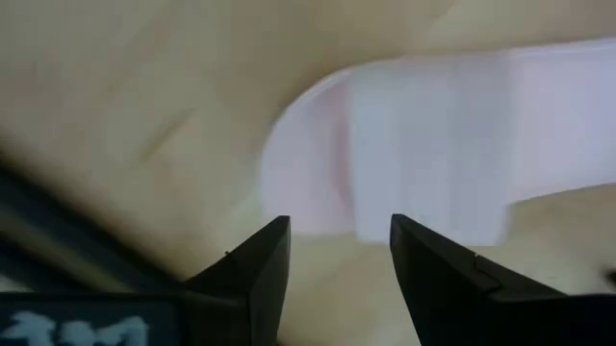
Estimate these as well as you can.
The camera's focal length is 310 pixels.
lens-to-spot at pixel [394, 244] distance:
4.0 inches
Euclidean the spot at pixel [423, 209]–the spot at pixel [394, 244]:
4.9 inches
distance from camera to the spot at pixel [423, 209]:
8.5 inches
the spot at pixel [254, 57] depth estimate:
6.8 inches
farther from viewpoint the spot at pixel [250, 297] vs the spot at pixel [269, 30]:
the spot at pixel [269, 30]
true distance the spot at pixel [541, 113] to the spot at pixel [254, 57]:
6.9 inches
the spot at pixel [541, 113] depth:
7.4 inches
